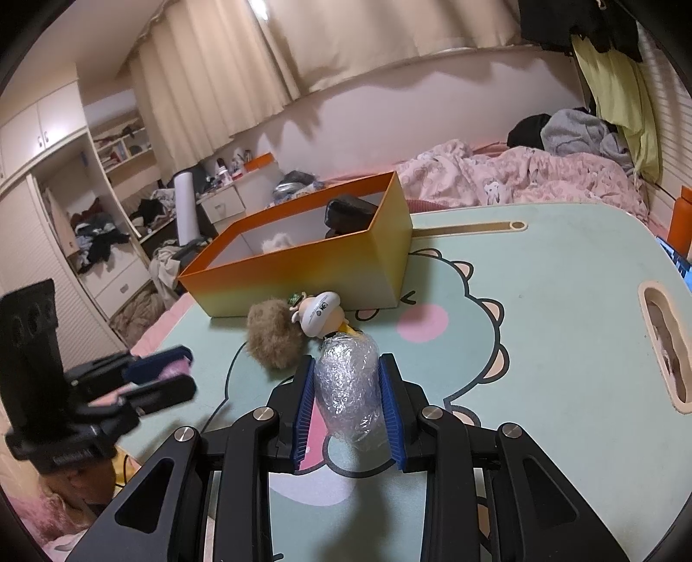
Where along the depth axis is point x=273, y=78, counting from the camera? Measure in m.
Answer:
Point x=273, y=78 has a depth from the camera of 1.07 metres.
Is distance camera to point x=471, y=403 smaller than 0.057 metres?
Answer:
No
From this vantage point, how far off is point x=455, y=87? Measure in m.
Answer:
Point x=455, y=87 lies at roughly 0.91 metres from the camera.
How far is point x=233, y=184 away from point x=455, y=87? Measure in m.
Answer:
As the crow flies, point x=233, y=184 to point x=455, y=87 is 1.29 metres.
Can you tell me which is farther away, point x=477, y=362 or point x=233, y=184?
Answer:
In terms of distance to the camera, between point x=477, y=362 and point x=233, y=184 the larger belongs to point x=233, y=184.
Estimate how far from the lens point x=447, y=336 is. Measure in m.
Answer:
In this image, the depth of point x=447, y=336 is roughly 0.16 metres.
